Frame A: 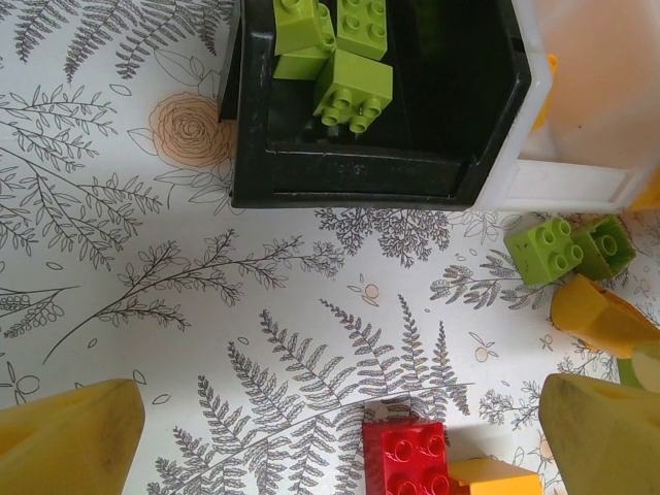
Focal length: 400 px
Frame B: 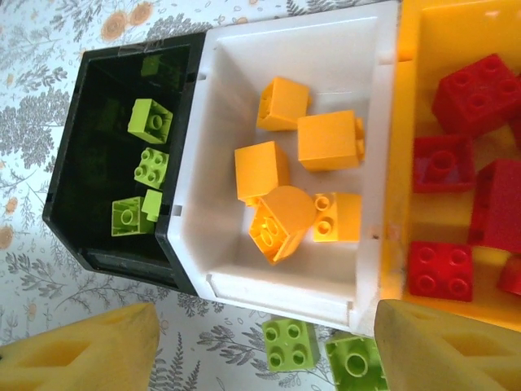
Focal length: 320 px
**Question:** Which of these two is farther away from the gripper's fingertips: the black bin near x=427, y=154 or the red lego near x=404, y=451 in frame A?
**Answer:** the black bin

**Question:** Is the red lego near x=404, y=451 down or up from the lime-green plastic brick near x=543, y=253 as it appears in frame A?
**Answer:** down

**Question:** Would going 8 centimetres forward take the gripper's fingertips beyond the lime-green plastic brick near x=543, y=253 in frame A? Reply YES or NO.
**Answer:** NO

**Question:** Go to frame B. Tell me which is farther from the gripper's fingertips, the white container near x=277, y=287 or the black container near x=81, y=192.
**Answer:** the black container

